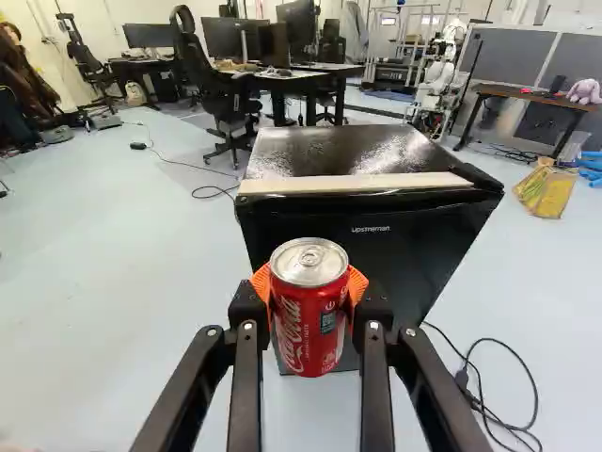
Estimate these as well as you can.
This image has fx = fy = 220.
* **camera-to-point <510, 183> distance (cm):** 208
* **depth of point <518, 114> (cm):** 259
* **viewer distance to point <498, 271> (cm):** 129
* **camera-nearest of point <339, 257> and point <515, 288>:** point <339, 257>
